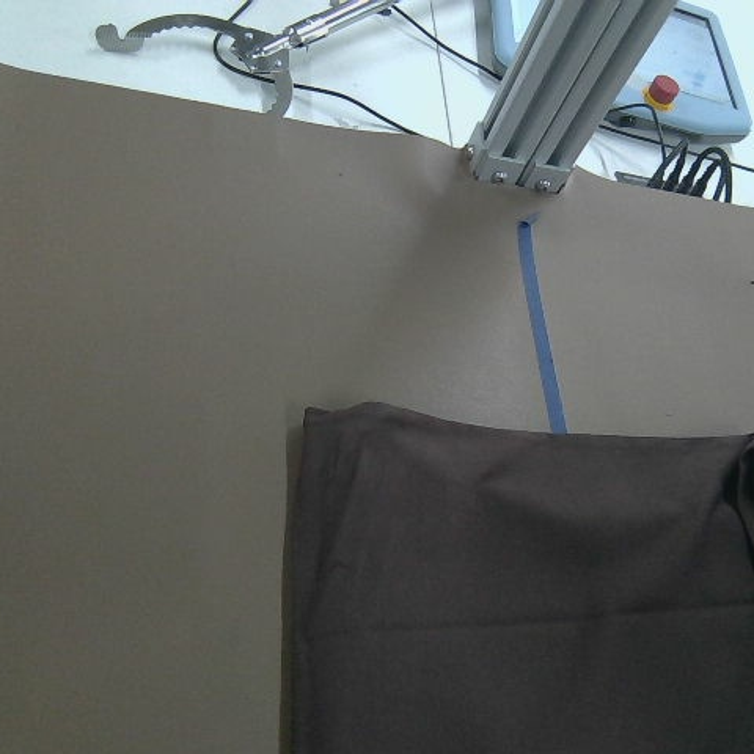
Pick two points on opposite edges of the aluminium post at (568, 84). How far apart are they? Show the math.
Real size ≈ 6.5 cm
Opposite edges: (518, 53), (608, 109)
Size in the image = √((608 − 518)² + (109 − 53)²) = 106 px
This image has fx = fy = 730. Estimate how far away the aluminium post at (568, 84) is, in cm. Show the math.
Distance from the camera = focal length × real size / size in the image = 730 × 6.5 / 106 = 44.8 cm
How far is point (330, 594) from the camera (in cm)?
32.5
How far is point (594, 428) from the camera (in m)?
0.424
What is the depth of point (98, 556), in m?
0.304
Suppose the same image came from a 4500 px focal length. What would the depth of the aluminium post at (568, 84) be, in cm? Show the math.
Distance from the camera = focal length × real size / size in the image = 4500 × 6.5 / 106 = 275.9 cm
